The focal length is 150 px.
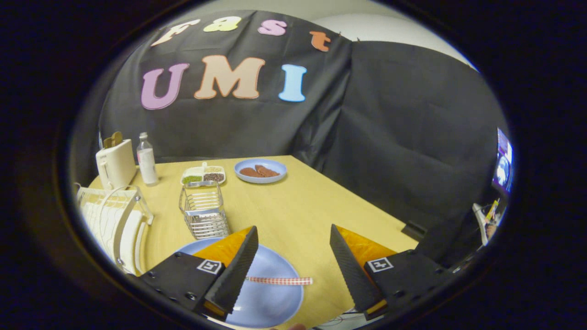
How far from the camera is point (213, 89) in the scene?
0.60 m

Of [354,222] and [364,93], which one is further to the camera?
[364,93]

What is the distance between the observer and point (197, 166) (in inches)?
22.61

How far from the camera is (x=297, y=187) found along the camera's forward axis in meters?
0.50

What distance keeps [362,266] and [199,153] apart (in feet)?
3.00

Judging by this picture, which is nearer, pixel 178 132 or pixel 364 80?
pixel 178 132

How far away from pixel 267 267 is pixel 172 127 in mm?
871

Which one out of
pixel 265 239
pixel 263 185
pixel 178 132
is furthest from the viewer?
pixel 178 132

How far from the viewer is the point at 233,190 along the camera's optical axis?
17.08 inches

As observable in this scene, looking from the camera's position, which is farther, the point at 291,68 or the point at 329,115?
the point at 329,115

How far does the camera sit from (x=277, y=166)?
637mm

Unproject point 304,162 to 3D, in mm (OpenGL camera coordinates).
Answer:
(59, 74, -1056)

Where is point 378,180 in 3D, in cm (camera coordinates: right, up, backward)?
(50.5, -6.5, -82.4)

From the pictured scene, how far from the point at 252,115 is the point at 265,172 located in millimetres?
451

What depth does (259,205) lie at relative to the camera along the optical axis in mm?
383

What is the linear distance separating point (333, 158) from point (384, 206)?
0.55 m

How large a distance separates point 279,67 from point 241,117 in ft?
1.41

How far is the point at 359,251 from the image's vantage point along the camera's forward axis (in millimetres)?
89

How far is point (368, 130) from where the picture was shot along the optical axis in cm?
84.7

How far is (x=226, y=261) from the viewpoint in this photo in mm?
76

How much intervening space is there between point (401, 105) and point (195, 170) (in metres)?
1.12

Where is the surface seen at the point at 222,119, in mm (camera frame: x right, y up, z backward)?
(-405, 326, -715)

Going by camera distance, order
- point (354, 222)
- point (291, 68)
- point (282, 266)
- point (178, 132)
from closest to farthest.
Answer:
point (282, 266)
point (354, 222)
point (178, 132)
point (291, 68)
